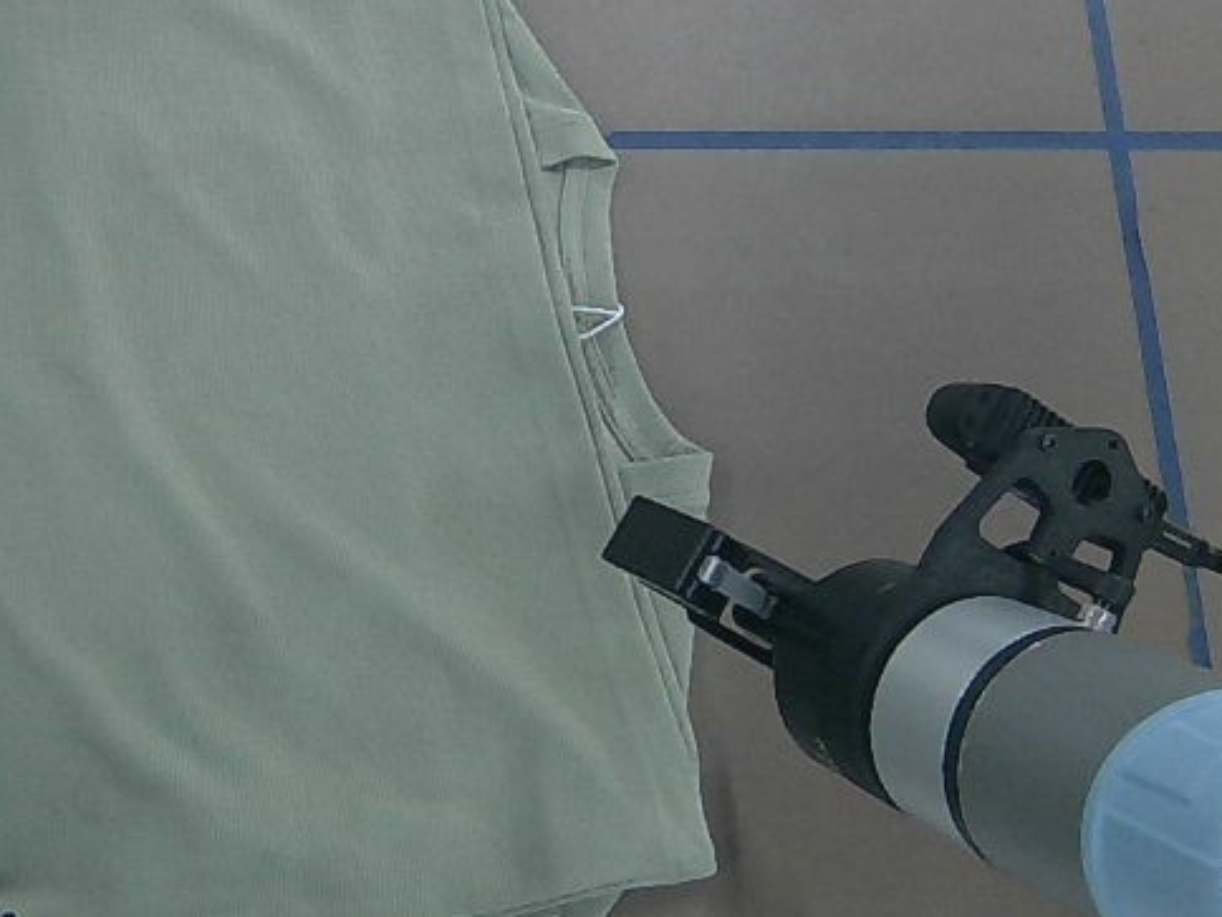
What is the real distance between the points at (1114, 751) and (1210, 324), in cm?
49.1
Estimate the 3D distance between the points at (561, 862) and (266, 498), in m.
0.209
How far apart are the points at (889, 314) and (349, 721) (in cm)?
33.0
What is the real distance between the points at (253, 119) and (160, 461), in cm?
18.5
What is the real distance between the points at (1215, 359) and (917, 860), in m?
0.290
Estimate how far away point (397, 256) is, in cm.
86.8
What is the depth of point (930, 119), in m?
0.906
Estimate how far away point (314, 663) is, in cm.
79.1
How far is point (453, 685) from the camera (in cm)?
79.1
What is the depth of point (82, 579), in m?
0.808
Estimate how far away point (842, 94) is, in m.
0.908
